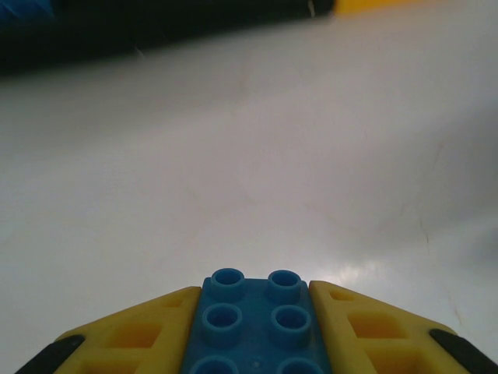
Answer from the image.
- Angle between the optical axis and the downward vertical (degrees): 10
